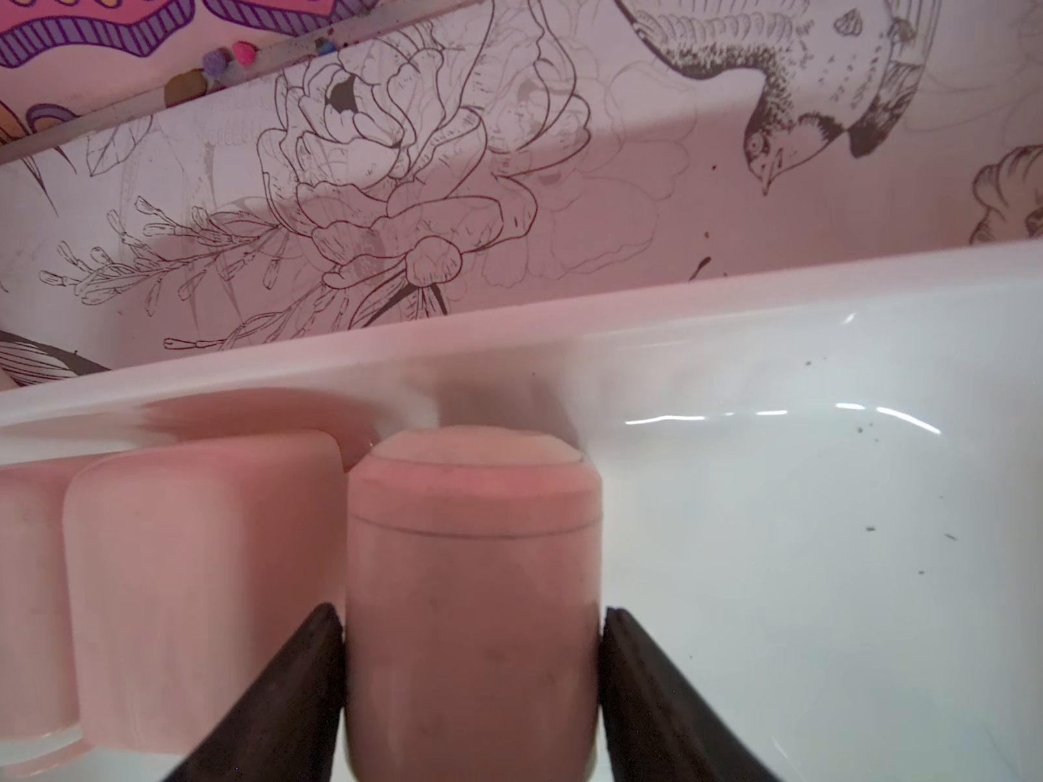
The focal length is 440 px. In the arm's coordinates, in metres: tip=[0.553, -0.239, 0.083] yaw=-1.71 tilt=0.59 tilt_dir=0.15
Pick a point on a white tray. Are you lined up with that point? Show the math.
White tray: pixel (866, 568)
Spot straight below the gripper: (506, 554)
Error right in the picture ≈ 0.106 m
Error up in the picture ≈ 0.003 m
Picture right, in the arm's axes = (cos(yaw), sin(yaw)) = (cos(-1.71), sin(-1.71)) = (-0.139, -0.990)
Picture up, in the arm's axes = (-sin(yaw), cos(yaw)) = (0.990, -0.139)
Move = error right × picture right + error up × picture up = 0.106 × (-0.139, -0.990) + 0.003 × (0.990, -0.139) = (-0.012, -0.105) m
Target = tip + move = (0.553, -0.239) + (-0.012, -0.105) = (0.541, -0.344) m
Length of the move = √((-0.012)² + (-0.105)²) = 0.106 m
Lined up (within 0.02 m)? 0.106 ≥ 0.02, so no
